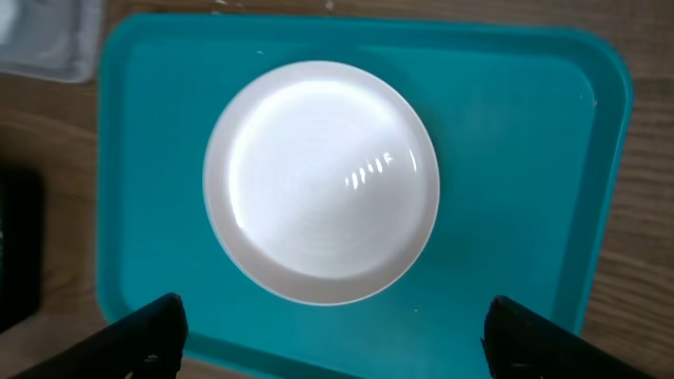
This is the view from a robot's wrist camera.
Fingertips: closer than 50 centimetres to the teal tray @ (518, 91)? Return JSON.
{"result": true}

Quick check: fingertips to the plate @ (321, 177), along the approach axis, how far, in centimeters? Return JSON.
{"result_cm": 18.5}

